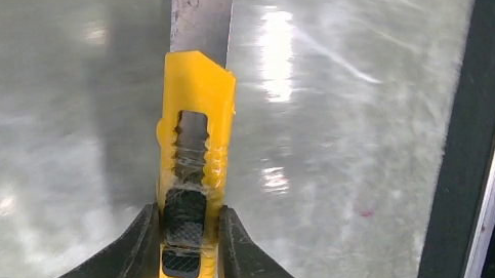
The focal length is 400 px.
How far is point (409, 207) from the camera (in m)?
0.169
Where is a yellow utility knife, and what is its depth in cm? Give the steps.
Location: (194, 130)
Opposite edges: (159, 143), (228, 149)
Apparent size = sqrt((228 - 159)^2 + (149 - 143)^2) = 69 px
True size: about 2.2 cm
Distance from the camera = focal length * true size / apparent size = 400 * 2.2 / 69 = 12.8 cm
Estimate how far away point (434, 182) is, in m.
0.165
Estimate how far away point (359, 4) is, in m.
0.132
